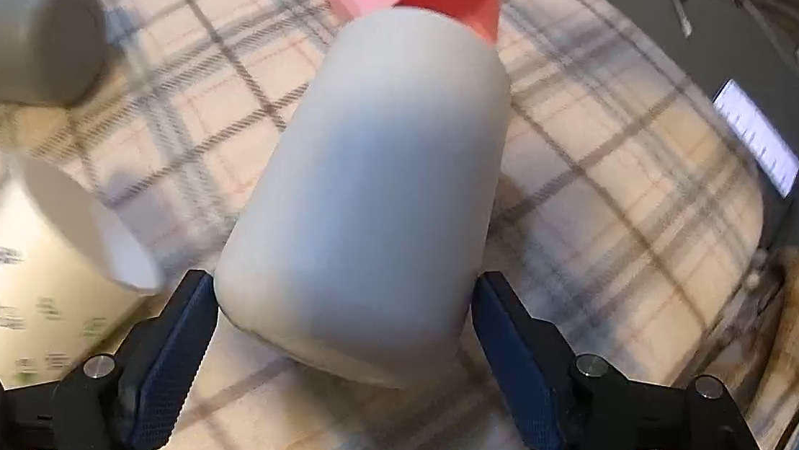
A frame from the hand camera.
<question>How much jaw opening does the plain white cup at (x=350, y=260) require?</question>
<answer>60 millimeters</answer>
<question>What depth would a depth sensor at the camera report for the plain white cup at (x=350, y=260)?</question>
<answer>92 millimeters</answer>
